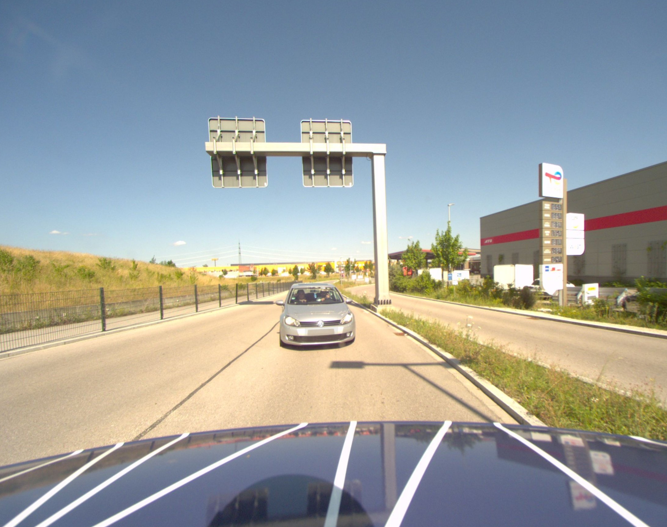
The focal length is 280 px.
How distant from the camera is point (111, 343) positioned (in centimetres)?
810

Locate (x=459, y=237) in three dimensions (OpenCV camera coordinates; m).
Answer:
(9.10, -1.83, 19.40)

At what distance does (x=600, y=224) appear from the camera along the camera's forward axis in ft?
74.1

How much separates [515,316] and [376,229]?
21.8 feet

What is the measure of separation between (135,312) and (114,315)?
157cm

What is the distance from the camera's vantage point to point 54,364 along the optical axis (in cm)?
622

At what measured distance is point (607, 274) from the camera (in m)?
21.8

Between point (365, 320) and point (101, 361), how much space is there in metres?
7.91

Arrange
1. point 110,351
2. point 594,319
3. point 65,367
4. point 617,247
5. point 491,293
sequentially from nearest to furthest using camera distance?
point 65,367
point 110,351
point 594,319
point 491,293
point 617,247

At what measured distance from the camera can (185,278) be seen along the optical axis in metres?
38.0

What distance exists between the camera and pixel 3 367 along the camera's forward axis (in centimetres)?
609

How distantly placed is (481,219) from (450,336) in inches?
1520

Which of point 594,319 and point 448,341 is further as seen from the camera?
point 594,319

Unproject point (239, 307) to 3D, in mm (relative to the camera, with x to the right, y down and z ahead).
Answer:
(-5772, 2807, 17840)

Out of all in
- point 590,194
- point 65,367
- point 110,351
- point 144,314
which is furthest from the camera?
point 590,194

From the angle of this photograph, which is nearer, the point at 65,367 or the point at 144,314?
the point at 65,367

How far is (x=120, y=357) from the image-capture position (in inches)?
260

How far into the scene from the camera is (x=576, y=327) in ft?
25.6

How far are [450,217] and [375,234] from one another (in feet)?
46.3

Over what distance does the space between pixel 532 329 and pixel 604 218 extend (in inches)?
898

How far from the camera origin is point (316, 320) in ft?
19.8

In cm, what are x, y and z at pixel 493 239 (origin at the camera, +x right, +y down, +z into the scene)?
(2179, -319, 3649)

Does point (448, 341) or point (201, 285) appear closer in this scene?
point (448, 341)
